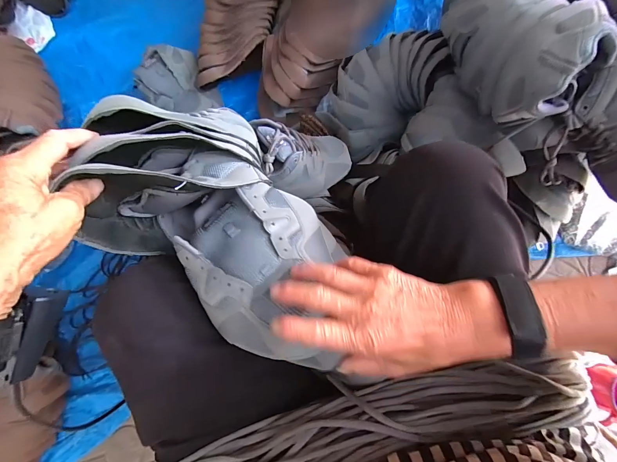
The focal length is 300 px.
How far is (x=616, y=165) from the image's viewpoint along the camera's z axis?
423 mm

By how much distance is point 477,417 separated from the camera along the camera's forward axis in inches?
10.31

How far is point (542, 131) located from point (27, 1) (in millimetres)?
1346

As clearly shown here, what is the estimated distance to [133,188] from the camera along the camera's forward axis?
0.319m

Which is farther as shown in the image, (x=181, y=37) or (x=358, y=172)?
(x=181, y=37)

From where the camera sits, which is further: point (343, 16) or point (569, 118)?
point (343, 16)

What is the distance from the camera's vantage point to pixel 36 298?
237mm

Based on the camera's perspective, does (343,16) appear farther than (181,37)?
No

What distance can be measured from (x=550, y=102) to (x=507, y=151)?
0.079m

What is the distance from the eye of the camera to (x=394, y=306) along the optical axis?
0.244m

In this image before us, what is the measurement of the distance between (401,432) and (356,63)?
2.195ft

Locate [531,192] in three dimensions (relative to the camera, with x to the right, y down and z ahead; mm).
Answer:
(389, -68, 527)

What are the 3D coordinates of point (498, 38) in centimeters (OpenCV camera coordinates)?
(25.7, -26.1, 40.9)

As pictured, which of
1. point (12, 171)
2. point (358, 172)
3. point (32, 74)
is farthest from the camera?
point (32, 74)

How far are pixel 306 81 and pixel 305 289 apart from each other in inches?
24.39

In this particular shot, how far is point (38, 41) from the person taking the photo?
0.873 m

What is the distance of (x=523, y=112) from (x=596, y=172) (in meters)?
0.158

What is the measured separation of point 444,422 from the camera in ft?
0.861

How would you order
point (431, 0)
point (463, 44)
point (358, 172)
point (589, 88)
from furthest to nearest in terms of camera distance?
1. point (431, 0)
2. point (358, 172)
3. point (463, 44)
4. point (589, 88)

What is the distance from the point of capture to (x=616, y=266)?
0.698 m

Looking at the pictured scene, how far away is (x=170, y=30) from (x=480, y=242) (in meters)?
1.074

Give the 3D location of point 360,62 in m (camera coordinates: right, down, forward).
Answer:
(0.112, -0.365, 0.654)

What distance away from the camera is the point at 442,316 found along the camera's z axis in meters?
0.238
